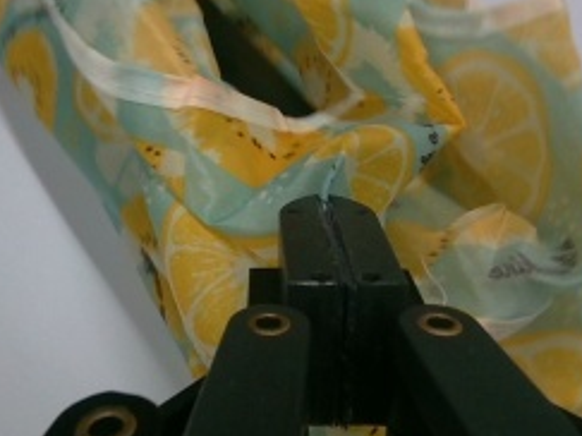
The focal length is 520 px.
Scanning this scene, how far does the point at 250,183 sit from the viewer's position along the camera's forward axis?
14.4cm

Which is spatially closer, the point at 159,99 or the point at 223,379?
the point at 223,379

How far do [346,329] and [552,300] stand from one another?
0.273 ft

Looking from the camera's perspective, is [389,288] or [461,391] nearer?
[461,391]

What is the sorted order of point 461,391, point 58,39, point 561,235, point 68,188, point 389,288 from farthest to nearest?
point 68,188, point 58,39, point 561,235, point 389,288, point 461,391

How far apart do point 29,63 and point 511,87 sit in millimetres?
181

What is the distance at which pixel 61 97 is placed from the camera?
0.639 feet

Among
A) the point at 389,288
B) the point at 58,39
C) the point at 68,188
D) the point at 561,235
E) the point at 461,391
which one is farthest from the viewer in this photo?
the point at 68,188

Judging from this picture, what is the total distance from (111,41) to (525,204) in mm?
133

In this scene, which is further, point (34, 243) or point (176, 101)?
point (34, 243)

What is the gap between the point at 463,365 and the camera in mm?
63

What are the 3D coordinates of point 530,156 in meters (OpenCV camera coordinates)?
(0.068, -0.017, 0.150)

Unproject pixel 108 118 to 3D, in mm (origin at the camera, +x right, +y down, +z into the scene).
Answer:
(-61, -33, 172)

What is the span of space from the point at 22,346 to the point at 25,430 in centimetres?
2.8

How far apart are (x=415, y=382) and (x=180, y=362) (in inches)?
5.11

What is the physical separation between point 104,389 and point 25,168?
0.106 metres

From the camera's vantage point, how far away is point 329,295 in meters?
0.082

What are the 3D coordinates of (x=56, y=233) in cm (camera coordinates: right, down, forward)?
(-9.3, 0.6, 20.5)

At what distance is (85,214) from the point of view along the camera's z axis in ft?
0.690

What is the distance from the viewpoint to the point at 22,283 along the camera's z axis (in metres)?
0.191

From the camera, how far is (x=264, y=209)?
13.7 cm

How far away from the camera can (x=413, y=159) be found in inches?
5.69

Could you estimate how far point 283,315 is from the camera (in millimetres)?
74
